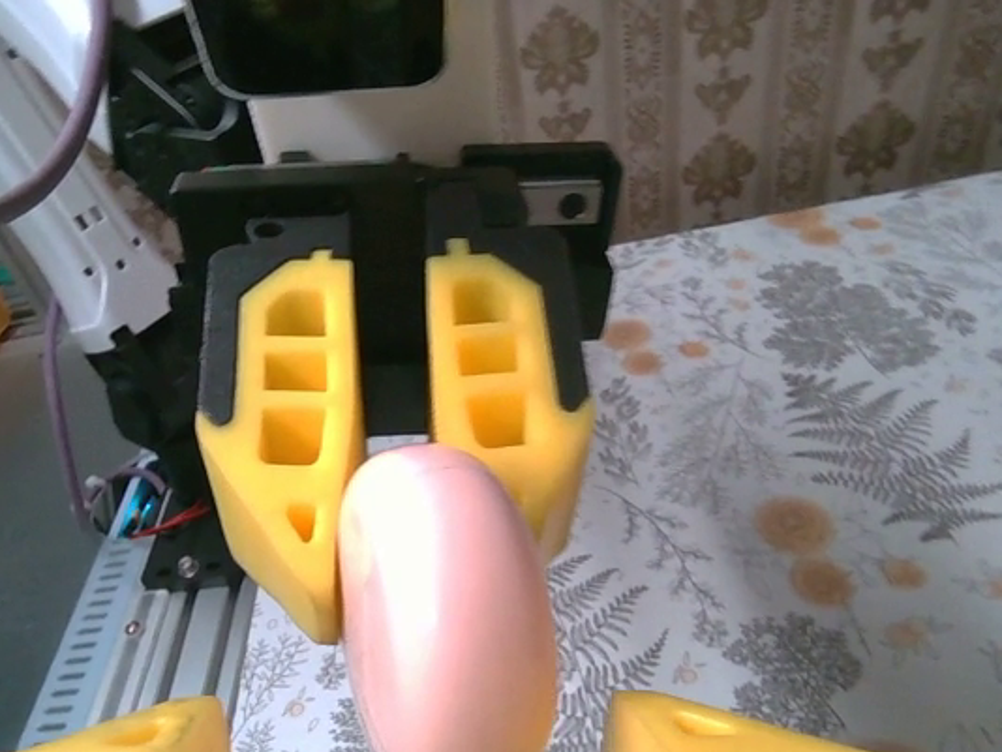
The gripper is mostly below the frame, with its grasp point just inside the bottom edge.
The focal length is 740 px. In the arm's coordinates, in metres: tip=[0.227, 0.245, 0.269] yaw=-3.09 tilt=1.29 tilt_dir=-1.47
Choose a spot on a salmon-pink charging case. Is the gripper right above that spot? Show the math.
Salmon-pink charging case: at (449, 629)
Going straight down, the gripper lands at: (416, 728)
Offset right in the image ≈ 0.007 m
Offset up in the image ≈ 0.000 m
Image right, in the arm's axes = (cos(yaw), sin(yaw)) = (cos(-3.09), sin(-3.09)) = (-0.999, -0.052)
Image up, in the arm's axes = (-sin(yaw), cos(yaw)) = (0.052, -0.999)
Move = offset right · image right + offset up · image up = 0.007 · (-0.999, -0.052) + 0.000 · (0.052, -0.999) = (-0.007, 0.000) m
New position = tip + move = (0.227, 0.245) + (-0.007, 0.000) = (0.220, 0.245) m
Length of the move = √((-0.007)² + 0.000²) = 0.007 m
Lined up (within 0.02 m)? 0.007 < 0.02, so yes
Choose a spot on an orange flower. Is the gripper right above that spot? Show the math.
Orange flower: at (820, 582)
Going straight down, the gripper lands at: (416, 728)
Offset right in the image ≈ 0.172 m
Offset up in the image ≈ 0.190 m
Image right, in the arm's axes = (cos(yaw), sin(yaw)) = (cos(-3.09), sin(-3.09)) = (-0.999, -0.052)
Image up, in the arm's axes = (-sin(yaw), cos(yaw)) = (0.052, -0.999)
Move = offset right · image right + offset up · image up = 0.172 · (-0.999, -0.052) + 0.190 · (0.052, -0.999) = (-0.162, -0.199) m
New position = tip + move = (0.227, 0.245) + (-0.162, -0.199) = (0.065, 0.046) m
Length of the move = √((-0.162)² + (-0.199)²) = 0.257 m
Lined up (within 0.02 m)? 0.257 ≥ 0.02, so no
